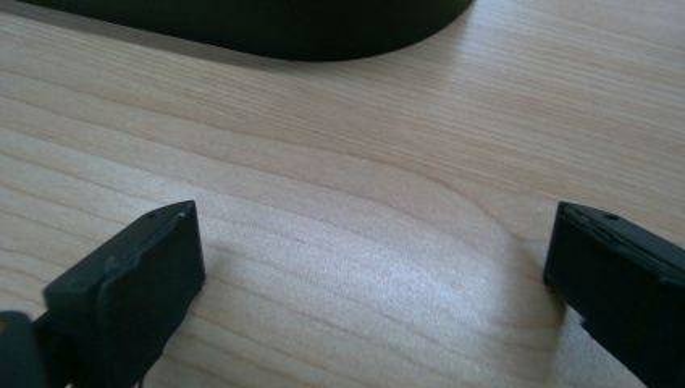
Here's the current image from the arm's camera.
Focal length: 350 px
depth of the point at x=283, y=191
In mm, please. Format: JSON -> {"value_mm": 108}
depth of the point at x=592, y=149
In mm, please. Format: JSON -> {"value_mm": 115}
depth of the point at x=613, y=104
In mm, please. Format: JSON -> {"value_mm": 123}
depth of the point at x=223, y=251
In mm, please. Format: JSON -> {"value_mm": 100}
depth of the point at x=105, y=160
In mm, please. Format: JSON -> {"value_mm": 113}
depth of the point at x=340, y=185
In mm, please. Format: JSON -> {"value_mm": 109}
